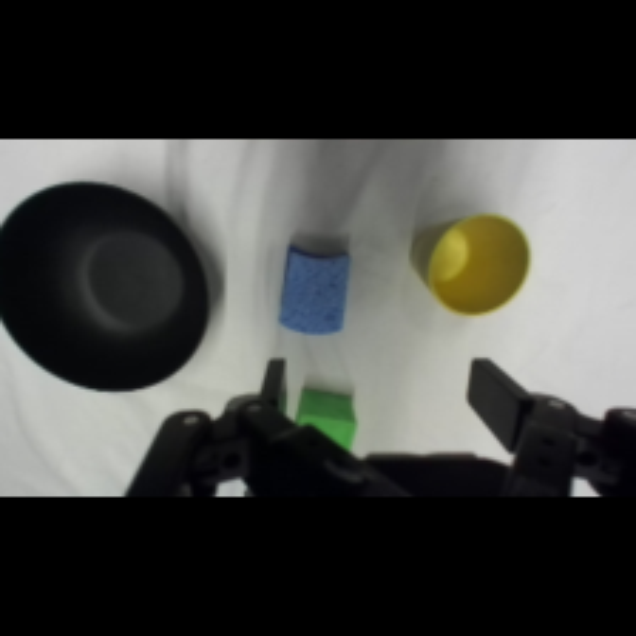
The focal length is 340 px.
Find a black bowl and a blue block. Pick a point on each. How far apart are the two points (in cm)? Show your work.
Black bowl: at (100, 288), depth ≈ 33.4 cm
Blue block: at (313, 296), depth ≈ 30.6 cm
Offset across the image ≈ 20.8 cm
Depth offset = 33.4 - 30.6 = 2.8 cm
Distance = √(offset across the image² + depth offset²) = √(20.8² + 2.8²) = 21.0 cm
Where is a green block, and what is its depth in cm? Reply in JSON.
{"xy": [333, 415], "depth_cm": 33.8}
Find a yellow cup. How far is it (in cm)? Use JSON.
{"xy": [475, 265], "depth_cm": 32.3}
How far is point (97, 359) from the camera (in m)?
0.324
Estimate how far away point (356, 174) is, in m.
0.315
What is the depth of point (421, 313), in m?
0.354
